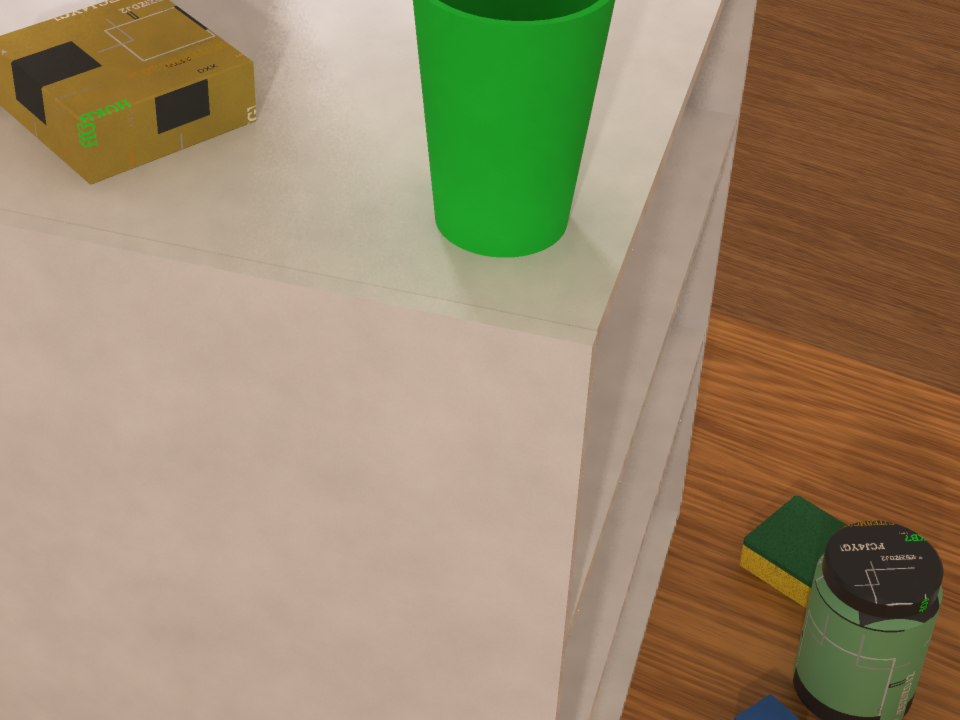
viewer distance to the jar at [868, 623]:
1.057 meters.
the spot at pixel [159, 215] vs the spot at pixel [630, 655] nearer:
The spot at pixel [159, 215].
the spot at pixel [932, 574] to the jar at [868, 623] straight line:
0.048 meters.
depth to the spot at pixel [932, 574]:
1.064 meters.
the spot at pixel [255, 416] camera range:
0.694 meters.
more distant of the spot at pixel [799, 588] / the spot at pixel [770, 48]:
The spot at pixel [770, 48].
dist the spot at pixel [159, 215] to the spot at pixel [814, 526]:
0.666 meters.
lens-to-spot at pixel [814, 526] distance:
1.222 meters.
